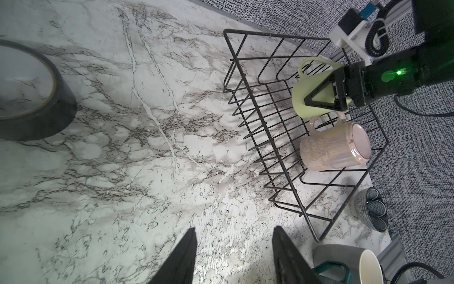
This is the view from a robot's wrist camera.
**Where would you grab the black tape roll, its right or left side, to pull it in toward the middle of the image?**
right

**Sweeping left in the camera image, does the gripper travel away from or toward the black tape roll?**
toward

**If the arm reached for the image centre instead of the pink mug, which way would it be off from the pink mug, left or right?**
left

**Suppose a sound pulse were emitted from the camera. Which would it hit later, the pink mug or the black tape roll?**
the pink mug

